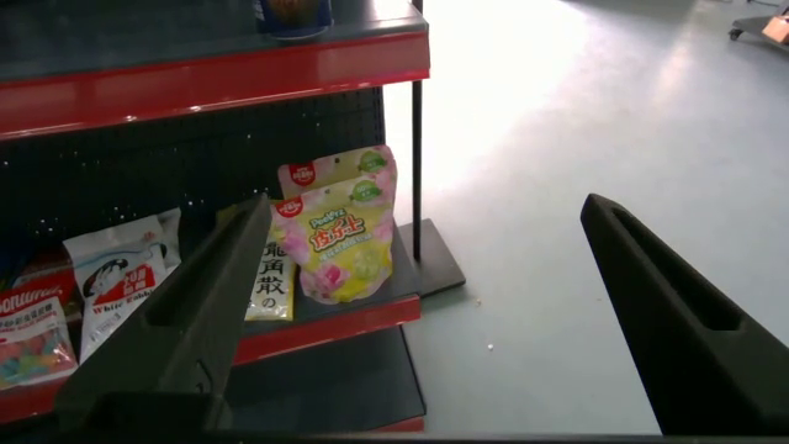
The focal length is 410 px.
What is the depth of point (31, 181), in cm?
70.2
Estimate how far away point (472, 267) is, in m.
1.41
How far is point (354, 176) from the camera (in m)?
0.59
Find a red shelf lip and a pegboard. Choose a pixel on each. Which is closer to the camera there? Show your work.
Red shelf lip: at (72, 102), depth ~ 31.2 cm
Pegboard: at (89, 179), depth ~ 72.3 cm
Compare the depths: 31.2 < 72.3
Closer to the camera: red shelf lip
